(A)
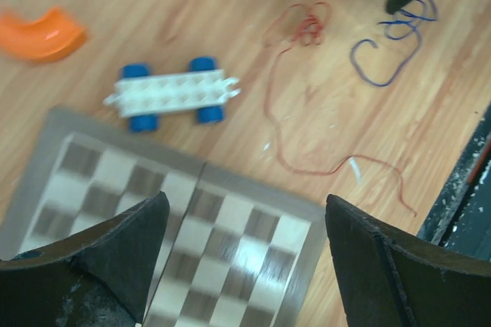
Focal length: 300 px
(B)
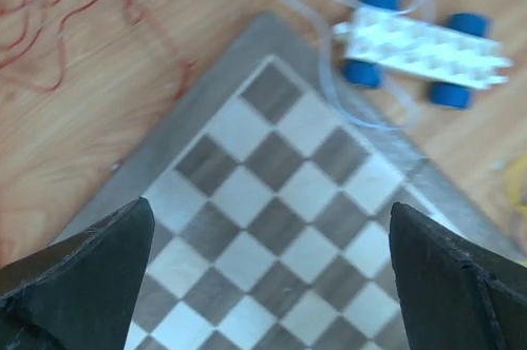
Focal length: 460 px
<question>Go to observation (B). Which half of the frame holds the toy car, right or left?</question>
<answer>Right</answer>
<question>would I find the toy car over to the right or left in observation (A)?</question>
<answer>Left</answer>
